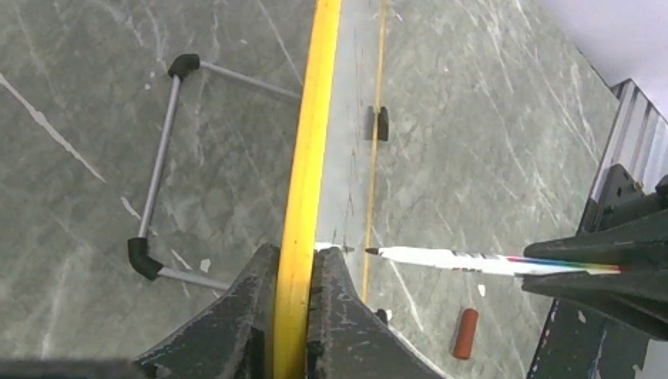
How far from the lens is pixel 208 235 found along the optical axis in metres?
0.373

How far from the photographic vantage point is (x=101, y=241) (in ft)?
1.102

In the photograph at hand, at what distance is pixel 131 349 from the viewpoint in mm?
325

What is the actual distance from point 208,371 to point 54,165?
0.298 metres

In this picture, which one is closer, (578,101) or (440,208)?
(440,208)

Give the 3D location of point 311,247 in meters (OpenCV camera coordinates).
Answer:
(-0.005, 0.011, 0.123)

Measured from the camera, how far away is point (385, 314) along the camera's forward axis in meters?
0.429

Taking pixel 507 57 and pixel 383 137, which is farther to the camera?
pixel 507 57

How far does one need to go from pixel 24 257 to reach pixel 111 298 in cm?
4.9

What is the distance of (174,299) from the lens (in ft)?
1.142

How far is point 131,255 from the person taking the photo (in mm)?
339

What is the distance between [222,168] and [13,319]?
15.2 centimetres

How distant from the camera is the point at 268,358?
0.079 metres

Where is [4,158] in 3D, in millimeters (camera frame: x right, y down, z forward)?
(-174, -16, 320)

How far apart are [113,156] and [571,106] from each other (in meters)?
0.544

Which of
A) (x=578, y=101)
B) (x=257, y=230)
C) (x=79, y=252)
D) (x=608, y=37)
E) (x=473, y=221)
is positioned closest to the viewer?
(x=79, y=252)

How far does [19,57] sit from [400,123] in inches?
11.67

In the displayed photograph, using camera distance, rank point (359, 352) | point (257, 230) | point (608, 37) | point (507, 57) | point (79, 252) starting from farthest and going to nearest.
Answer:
point (608, 37) → point (507, 57) → point (257, 230) → point (79, 252) → point (359, 352)

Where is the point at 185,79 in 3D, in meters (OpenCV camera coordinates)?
(-0.098, -0.073, 0.406)

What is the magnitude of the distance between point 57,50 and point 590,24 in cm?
69.8

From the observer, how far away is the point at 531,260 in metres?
0.309

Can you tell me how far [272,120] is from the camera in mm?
436
